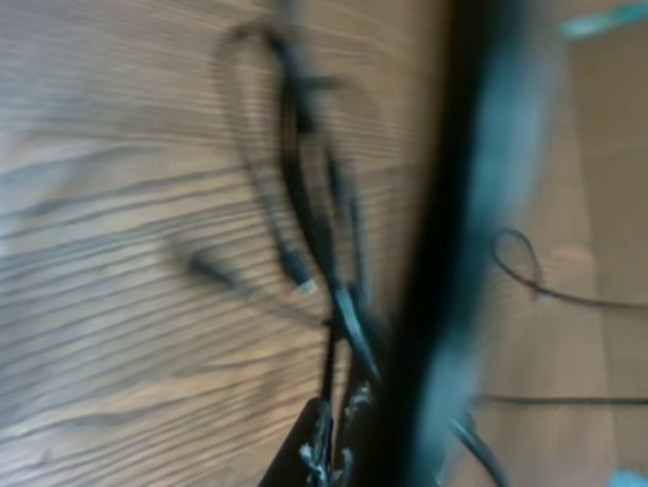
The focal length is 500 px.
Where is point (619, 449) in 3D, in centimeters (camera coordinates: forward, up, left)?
(89.4, -38.7, -55.7)

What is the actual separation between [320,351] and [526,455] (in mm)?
391

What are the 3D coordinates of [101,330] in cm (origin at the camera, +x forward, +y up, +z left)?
(23.7, -4.1, 10.5)

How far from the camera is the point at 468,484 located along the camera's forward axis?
0.47 metres

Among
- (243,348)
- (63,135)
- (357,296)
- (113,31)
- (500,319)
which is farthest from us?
(500,319)

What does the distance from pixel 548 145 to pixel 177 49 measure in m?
0.64

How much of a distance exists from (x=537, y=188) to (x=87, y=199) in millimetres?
623

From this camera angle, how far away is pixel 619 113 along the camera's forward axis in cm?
85.1

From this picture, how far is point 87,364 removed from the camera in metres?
0.23

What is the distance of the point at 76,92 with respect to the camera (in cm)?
24.0

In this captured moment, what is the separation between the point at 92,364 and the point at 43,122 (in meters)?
0.11

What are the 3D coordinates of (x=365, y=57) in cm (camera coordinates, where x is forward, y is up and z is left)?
(41.4, 15.6, -3.5)

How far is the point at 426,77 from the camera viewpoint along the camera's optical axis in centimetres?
48.8

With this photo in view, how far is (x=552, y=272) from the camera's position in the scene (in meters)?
0.71

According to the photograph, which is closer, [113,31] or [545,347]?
[113,31]

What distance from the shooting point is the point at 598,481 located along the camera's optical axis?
795 mm

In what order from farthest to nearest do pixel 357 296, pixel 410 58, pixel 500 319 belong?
pixel 500 319 > pixel 410 58 > pixel 357 296

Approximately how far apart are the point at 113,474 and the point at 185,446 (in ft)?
0.12

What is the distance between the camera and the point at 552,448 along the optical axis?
0.65m

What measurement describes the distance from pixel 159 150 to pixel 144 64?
4.6 centimetres

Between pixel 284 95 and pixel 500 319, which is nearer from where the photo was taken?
pixel 284 95

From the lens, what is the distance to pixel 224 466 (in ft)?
0.91

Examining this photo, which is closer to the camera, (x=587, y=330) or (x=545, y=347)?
(x=545, y=347)
